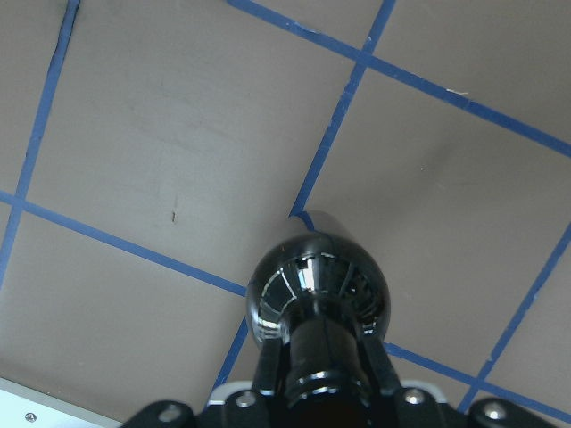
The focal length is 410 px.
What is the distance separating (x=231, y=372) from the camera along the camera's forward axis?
420 mm

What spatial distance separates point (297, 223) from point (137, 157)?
16.1cm

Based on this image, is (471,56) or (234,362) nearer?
(471,56)

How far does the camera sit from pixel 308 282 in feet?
0.618

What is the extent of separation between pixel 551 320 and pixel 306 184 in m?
0.275

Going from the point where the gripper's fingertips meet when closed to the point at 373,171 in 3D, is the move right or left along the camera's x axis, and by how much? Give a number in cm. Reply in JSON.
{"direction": "right", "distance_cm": 6.4}

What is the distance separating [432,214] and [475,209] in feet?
0.130

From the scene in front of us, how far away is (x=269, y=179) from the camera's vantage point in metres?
0.374

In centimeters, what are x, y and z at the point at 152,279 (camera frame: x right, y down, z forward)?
(-13.2, 6.4, 39.8)

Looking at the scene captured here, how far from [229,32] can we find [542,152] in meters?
0.291

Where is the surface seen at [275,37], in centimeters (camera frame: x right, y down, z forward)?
(-1.2, -14.8, 34.7)

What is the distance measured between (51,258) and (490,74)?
0.433 m

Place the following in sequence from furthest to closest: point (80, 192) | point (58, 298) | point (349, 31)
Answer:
point (58, 298)
point (80, 192)
point (349, 31)

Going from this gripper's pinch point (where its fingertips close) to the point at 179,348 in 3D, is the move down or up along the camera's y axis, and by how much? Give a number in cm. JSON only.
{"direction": "down", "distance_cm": 7.7}

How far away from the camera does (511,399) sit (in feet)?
1.383

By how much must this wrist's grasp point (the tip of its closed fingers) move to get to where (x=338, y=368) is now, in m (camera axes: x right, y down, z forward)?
(0.003, -0.012, -0.037)

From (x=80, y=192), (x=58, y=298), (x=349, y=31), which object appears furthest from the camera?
(x=58, y=298)

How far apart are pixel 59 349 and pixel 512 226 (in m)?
0.458

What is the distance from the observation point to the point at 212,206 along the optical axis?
38.1cm

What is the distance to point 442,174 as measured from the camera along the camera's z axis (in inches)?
14.59

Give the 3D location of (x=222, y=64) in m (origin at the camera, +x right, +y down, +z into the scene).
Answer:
(-0.057, -0.127, 0.352)

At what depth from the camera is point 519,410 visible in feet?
0.346

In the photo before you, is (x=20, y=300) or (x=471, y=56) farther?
(x=20, y=300)

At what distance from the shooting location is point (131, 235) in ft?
1.274

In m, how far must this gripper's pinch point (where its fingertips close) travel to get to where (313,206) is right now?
0.229

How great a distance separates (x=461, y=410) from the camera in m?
0.426

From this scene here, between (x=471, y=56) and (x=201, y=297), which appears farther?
(x=201, y=297)
